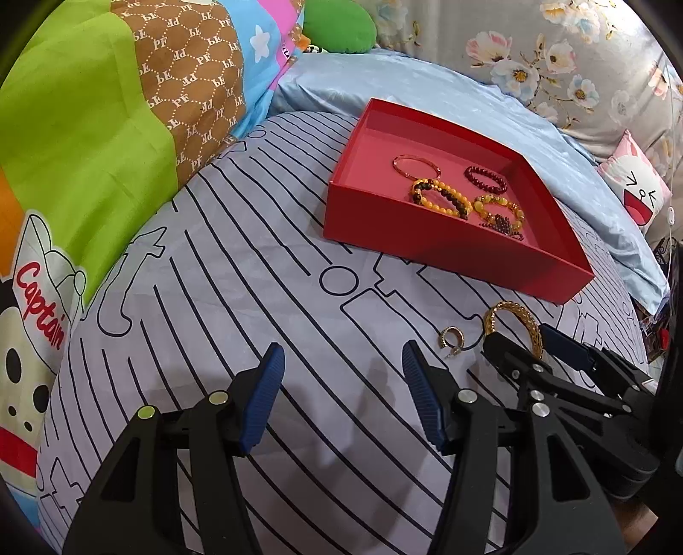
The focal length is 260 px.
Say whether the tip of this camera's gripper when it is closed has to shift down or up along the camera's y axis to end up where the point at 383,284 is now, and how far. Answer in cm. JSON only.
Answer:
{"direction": "up", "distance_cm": 3.0}

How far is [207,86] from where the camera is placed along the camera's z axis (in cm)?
19.2

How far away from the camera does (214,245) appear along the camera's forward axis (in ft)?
0.571

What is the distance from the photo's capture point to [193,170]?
0.225m

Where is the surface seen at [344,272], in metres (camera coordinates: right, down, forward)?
(0.002, -0.004, 0.179)

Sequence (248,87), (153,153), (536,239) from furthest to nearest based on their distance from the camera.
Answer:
(248,87) > (536,239) > (153,153)

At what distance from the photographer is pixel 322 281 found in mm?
172

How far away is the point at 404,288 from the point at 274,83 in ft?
1.283

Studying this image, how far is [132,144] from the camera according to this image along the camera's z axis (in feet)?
0.489

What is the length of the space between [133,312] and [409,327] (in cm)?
18.3

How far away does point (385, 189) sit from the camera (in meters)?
0.242

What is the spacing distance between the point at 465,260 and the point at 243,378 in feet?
0.547

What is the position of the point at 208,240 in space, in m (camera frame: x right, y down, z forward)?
(-0.099, -0.028, 0.176)

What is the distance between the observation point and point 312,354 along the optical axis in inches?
5.60

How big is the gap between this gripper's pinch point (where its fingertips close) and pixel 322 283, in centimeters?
5.2

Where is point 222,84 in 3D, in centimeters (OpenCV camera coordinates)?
(-12.9, -21.0, 20.7)

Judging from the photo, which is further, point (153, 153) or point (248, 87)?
point (248, 87)

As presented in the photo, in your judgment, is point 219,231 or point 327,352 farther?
point 219,231

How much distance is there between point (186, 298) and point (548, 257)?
0.849 feet

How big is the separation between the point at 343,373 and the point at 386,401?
29mm

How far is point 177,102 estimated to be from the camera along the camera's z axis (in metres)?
0.173

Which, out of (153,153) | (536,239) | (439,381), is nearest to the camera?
(439,381)

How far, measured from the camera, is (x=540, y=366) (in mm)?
103

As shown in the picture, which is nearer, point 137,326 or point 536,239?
point 137,326

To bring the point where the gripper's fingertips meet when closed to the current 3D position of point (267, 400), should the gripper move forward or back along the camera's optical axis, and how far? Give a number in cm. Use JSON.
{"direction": "back", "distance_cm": 4.0}

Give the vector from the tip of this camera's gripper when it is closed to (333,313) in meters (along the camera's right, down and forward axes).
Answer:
(-0.005, -0.013, 0.029)

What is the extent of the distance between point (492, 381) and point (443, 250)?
99mm
